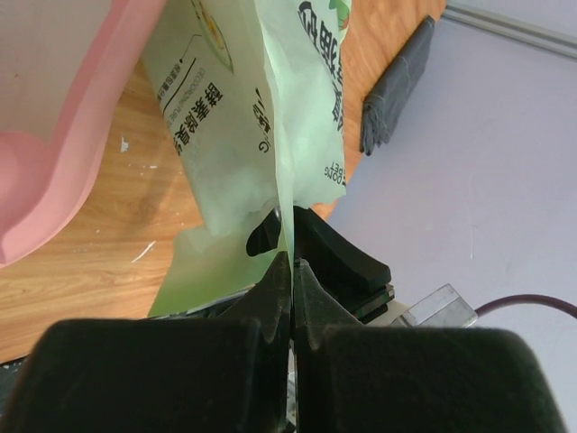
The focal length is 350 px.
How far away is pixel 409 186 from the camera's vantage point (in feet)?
2.805

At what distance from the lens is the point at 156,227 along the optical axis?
392mm

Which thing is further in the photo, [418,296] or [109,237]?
[418,296]

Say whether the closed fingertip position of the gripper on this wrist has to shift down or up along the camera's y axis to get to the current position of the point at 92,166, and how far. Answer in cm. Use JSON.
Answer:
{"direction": "up", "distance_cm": 4.5}

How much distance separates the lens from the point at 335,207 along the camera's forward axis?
92.4 cm

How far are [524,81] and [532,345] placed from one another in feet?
1.875

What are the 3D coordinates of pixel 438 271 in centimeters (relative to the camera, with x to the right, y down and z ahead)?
(34.1, 12.1, 82.8)

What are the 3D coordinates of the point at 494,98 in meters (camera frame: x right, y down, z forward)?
(0.451, -0.272, 0.783)

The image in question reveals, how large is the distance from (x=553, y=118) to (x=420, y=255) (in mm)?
402

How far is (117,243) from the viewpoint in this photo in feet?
1.168

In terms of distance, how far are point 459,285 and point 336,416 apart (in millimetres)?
875

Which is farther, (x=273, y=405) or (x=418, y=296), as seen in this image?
(x=418, y=296)

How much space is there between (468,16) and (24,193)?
36.68 inches

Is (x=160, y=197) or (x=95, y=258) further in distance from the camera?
(x=160, y=197)

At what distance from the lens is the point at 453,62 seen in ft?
2.690

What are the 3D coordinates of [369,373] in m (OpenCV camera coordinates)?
(0.007, 0.014, 0.032)

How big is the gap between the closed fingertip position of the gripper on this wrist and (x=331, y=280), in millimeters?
104

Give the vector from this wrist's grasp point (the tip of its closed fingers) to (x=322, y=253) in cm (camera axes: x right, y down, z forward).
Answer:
(2.1, 0.6, 10.2)

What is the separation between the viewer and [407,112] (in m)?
0.861

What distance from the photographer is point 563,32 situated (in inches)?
27.73

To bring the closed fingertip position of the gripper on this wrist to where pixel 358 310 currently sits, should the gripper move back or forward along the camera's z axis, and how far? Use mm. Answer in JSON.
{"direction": "forward", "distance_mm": 68}

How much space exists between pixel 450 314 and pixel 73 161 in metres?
0.198

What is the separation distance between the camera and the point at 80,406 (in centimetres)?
3.0

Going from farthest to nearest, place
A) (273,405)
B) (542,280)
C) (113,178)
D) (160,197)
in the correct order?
(542,280)
(160,197)
(113,178)
(273,405)

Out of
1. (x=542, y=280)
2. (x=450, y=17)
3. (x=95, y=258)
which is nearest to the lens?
(x=95, y=258)

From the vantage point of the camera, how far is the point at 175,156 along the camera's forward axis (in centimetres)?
35.8

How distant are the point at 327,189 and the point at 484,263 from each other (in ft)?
2.198
